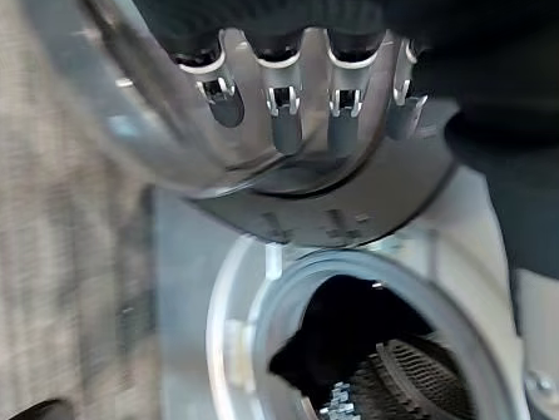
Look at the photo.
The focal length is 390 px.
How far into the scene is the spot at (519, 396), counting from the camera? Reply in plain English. That's 29.5 cm.
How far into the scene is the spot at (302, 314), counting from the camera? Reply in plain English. That's 51.3 cm.
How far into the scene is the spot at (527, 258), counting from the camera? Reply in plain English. That's 7.2 cm.
